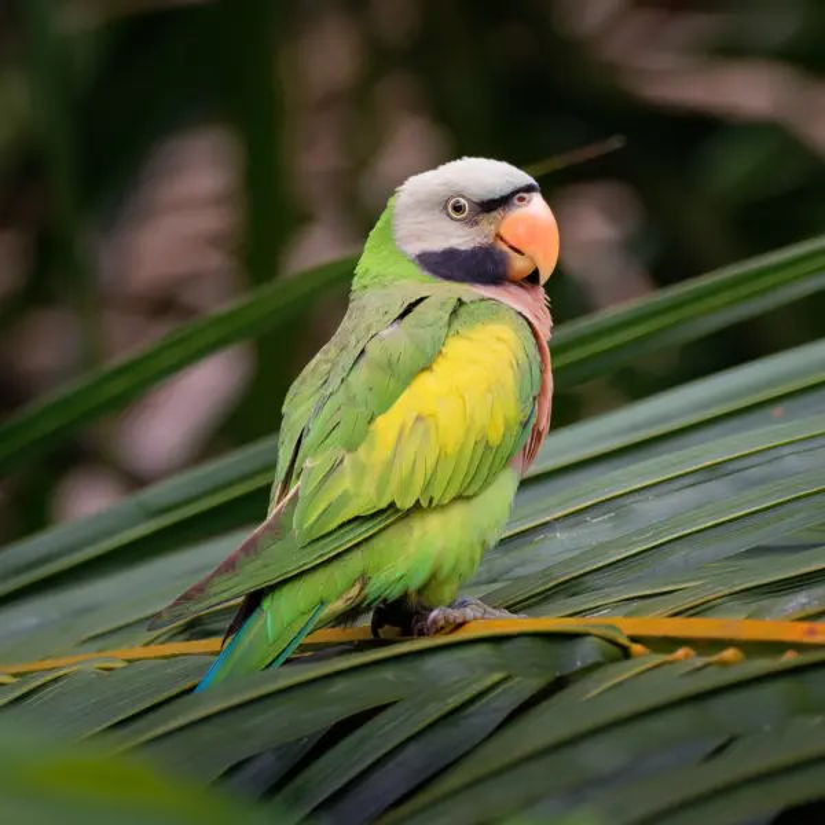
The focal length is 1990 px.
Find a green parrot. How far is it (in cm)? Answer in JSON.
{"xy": [404, 422], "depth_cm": 67.0}
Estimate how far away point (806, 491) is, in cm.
60.4
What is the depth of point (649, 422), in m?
0.697
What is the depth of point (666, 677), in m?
0.512
